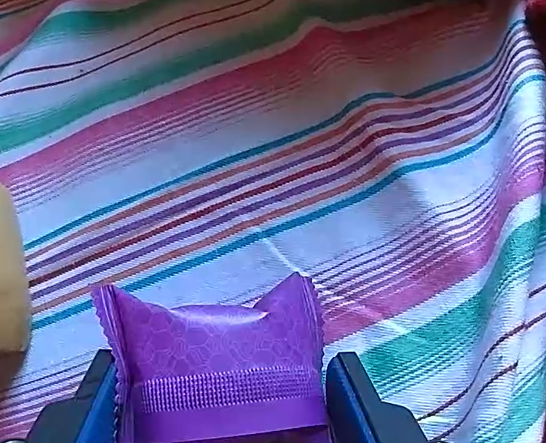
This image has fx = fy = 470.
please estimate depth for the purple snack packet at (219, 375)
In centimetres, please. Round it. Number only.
10
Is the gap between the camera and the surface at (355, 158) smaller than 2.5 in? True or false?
false
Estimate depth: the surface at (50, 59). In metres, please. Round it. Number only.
0.18
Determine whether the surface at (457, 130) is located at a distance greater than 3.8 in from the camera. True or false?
true
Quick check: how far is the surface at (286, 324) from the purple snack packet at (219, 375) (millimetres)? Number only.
21
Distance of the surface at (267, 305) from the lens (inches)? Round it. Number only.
5
